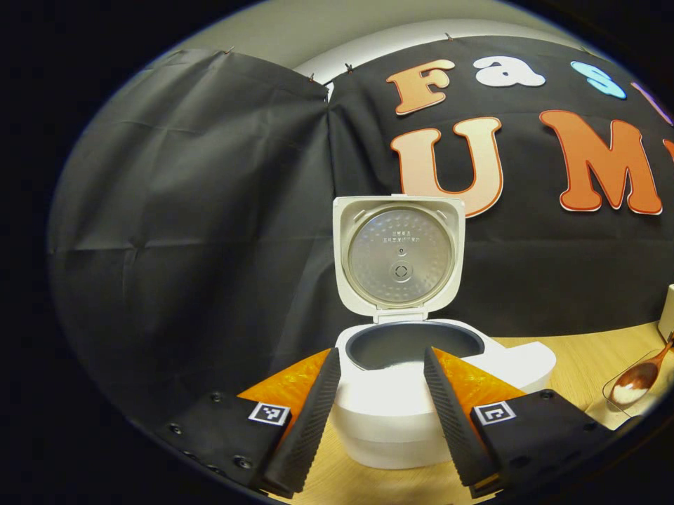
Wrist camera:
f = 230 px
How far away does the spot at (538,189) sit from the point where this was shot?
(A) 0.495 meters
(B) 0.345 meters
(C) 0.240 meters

(B)

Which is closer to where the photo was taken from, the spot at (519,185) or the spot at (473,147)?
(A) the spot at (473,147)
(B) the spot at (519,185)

(B)

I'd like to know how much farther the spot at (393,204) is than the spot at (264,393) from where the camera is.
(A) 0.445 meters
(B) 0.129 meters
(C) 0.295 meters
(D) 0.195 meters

(C)

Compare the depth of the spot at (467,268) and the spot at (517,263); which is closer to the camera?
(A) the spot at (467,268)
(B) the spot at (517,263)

(B)

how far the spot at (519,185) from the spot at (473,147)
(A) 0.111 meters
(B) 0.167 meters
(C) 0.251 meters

(B)

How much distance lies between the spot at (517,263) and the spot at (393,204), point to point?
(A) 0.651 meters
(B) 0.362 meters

(B)

